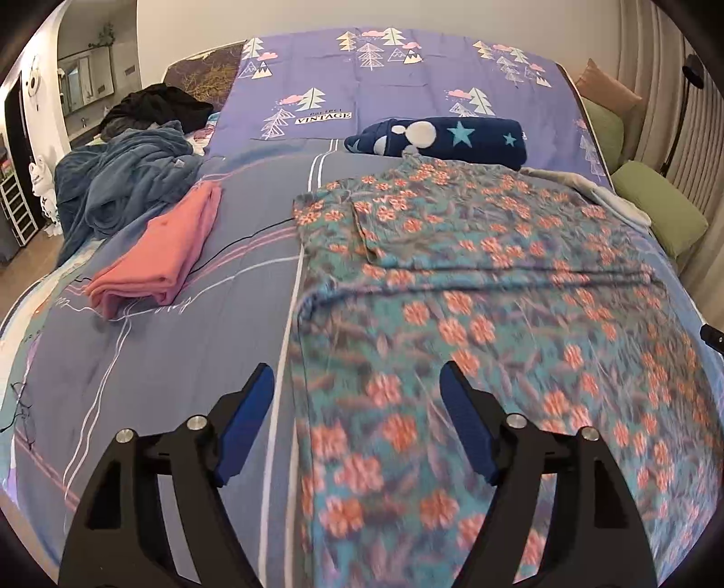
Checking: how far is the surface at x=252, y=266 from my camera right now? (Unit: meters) About 0.246 m.
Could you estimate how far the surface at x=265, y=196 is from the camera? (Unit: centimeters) About 38.2 cm.
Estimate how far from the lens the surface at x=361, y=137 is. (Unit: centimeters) About 49.9 cm.
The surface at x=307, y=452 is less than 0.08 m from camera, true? No.
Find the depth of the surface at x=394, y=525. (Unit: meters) About 0.092 m.
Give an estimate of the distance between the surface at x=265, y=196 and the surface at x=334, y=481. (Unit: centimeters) About 38.2 cm.
